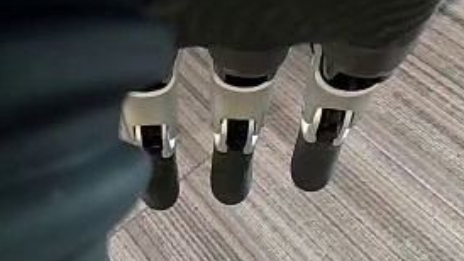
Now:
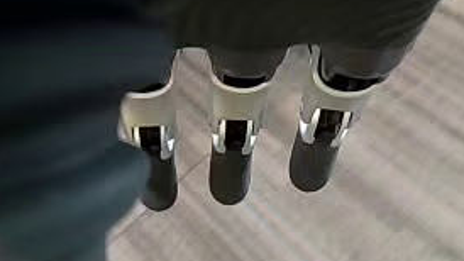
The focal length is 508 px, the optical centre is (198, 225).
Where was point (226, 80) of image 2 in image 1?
on the gripper
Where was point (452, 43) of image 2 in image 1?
out of view
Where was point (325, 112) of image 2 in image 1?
on the gripper
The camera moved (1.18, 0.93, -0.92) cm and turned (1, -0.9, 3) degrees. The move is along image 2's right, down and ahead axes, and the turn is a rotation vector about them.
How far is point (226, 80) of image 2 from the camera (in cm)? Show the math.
Match in image 1: it moves with the camera, so can't triangulate
Depth: about 13.6 cm
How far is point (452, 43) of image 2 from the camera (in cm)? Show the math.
Match in image 1: out of view, so can't triangulate
Depth: about 65.2 cm
